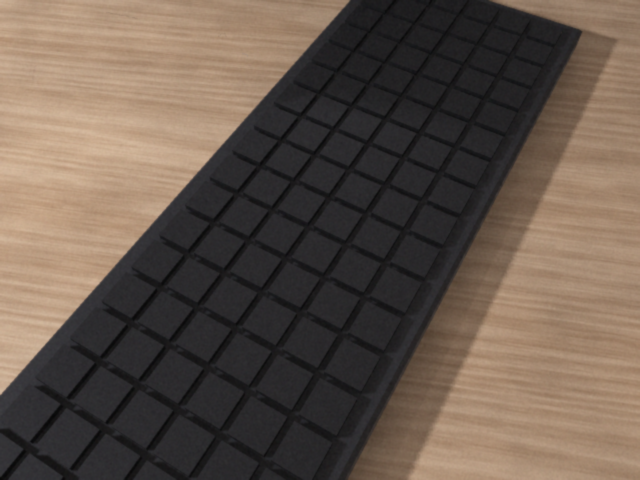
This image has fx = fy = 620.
the keyboard at x=294, y=259 → pixel x=156, y=91 length: 5.8 in
camera distance pixel x=555, y=61 minus pixel x=66, y=304: 2.5 in
pixel x=212, y=14 depth estimate: 15.2 in
pixel x=357, y=230 camera distance: 10.9 in
point-to-point distance pixel x=350, y=54–pixel x=66, y=304: 7.7 in
